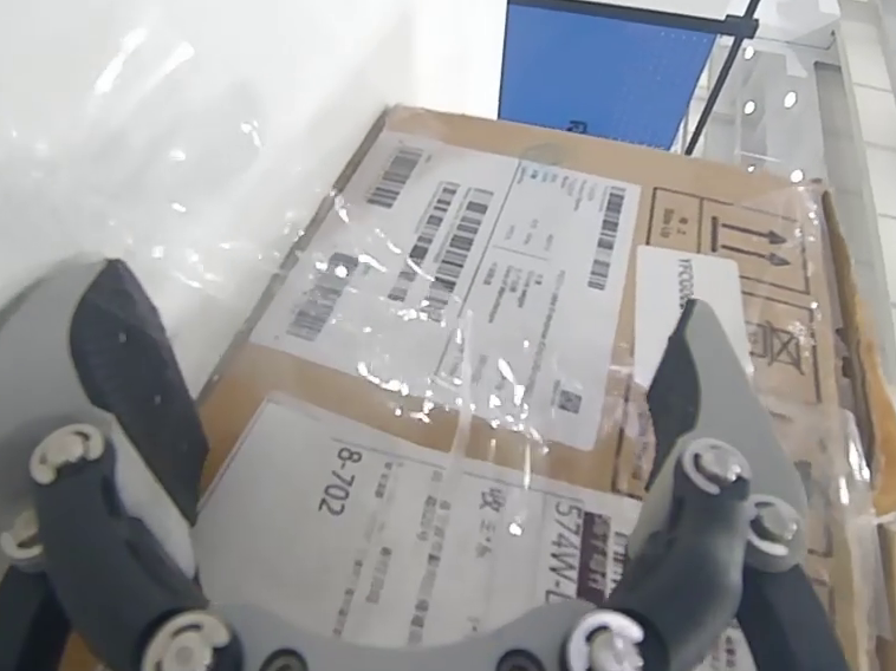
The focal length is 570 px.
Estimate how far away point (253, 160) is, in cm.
14.7
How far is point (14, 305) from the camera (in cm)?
8.8
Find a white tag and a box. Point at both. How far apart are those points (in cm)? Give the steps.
White tag: pixel (456, 279), depth ~ 17.1 cm
Box: pixel (446, 334), depth ~ 15.9 cm
Difference in the image plane ~ 1.6 cm
Depth difference = 17.1 - 15.9 = 1.2 cm
Distance = sqrt(difference in the image plane**2 + depth difference**2) = sqrt(1.6**2 + 1.2**2) = 2.0 cm
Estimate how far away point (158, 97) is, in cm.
10.8
